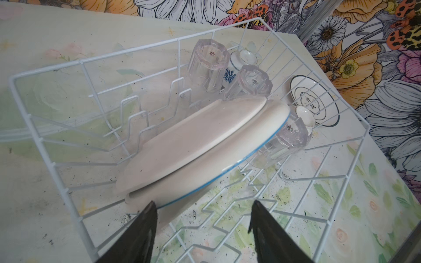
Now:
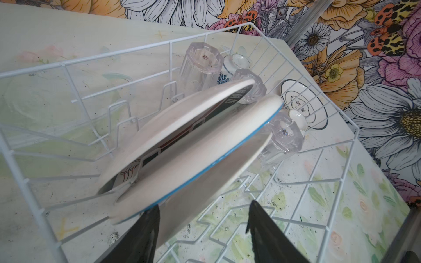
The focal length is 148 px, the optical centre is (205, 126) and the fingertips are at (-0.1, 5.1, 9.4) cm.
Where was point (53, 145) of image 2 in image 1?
[74, 134]
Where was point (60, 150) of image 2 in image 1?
[80, 138]
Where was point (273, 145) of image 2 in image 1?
[278, 140]
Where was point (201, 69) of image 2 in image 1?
[207, 65]
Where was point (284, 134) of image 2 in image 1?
[288, 130]
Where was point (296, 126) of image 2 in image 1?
[302, 122]
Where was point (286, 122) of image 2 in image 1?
[291, 118]
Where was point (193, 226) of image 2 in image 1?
[199, 214]
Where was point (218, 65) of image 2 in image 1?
[225, 61]
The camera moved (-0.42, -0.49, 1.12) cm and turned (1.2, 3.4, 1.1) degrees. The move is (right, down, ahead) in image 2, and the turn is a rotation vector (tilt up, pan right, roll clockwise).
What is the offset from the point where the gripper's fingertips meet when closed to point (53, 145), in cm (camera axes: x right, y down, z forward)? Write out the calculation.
Same point in image 1: (74, 134)
Lens distortion: small
Without the rotation = (74, 134) rotated by (-1.2, -3.4, -1.1) degrees = (57, 140)
Disparity in y = 140 - 145 = -5 px, too small to triangulate
Depth ≈ 21.8 cm
Right of the camera ≈ -22.4 cm
Down from the camera ≈ 2.6 cm
From the fingertips = (right, down, depth) - fingertips = (-22.4, 2.6, 21.8) - (-0.1, 5.1, 9.4) = (-22.3, -2.5, 12.4) cm
If I closed now, would that point be between the fingertips? no
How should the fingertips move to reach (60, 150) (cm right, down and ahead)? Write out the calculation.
Same point in image 1: (80, 138)
Lens distortion: small
Without the rotation = (80, 138) rotated by (-1.2, -3.4, -1.1) degrees = (64, 144)
Disparity in y = 144 - 150 = -6 px, too small to triangulate
Depth ≈ 21.8 cm
Right of the camera ≈ -21.3 cm
Down from the camera ≈ 3.3 cm
From the fingertips = (right, down, depth) - fingertips = (-21.3, 3.3, 21.8) - (-0.1, 5.1, 9.4) = (-21.2, -1.8, 12.4) cm
If I closed now, would that point be between the fingertips? no
